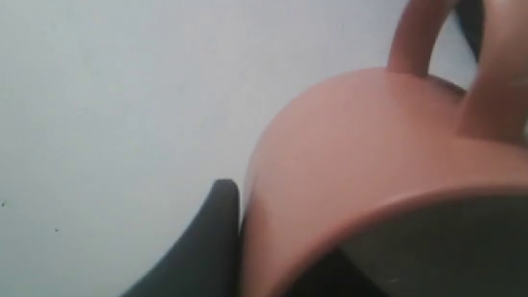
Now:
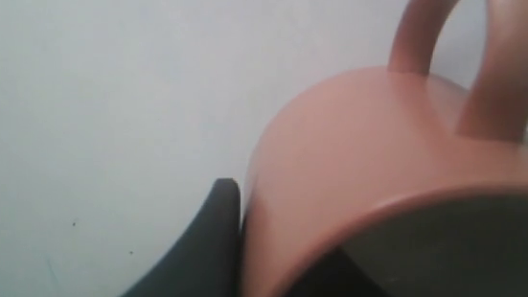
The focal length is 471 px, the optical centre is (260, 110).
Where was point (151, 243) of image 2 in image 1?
[80, 227]
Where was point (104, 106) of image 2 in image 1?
[43, 106]
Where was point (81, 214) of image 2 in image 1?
[16, 201]
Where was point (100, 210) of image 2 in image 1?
[33, 197]
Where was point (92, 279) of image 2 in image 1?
[22, 262]
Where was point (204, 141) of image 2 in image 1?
[130, 136]
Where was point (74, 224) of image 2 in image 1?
[8, 211]
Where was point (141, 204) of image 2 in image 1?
[72, 192]
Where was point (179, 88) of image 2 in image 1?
[110, 91]
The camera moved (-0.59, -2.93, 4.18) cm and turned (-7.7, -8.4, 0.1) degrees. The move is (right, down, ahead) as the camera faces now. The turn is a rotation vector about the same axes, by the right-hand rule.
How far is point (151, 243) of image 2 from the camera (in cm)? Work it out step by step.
In image 1: (80, 227)
Lens distortion: small
Without the rotation = (80, 227) rotated by (7.7, 8.4, -0.1) degrees = (159, 158)
Disparity in y = 158 - 243 = -85 px
Pixels from centre = 158 - 110 = 48 px
Depth = (focal length * move down - pixels from centre * move ahead) / disparity = (471 * (-2.93) - 48 * 4.18) / (-85) = (-1380.03 - 200.64) / (-85) = -1580.67 / (-85) = 18.6 cm
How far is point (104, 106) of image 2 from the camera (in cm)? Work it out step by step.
In image 1: (43, 106)
Lens distortion: small
Without the rotation = (43, 106) rotated by (7.7, 8.4, -0.1) degrees = (120, 44)
Disparity in y = 44 - 106 = -62 px
Pixels from centre = 44 - 110 = -66 px
Depth = (focal length * move down - pixels from centre * move ahead) / disparity = (471 * (-2.93) - (-66) * 4.18) / (-62) = (-1380.03 - (-275.88)) / (-62) = -1104.15 / (-62) = 17.8 cm
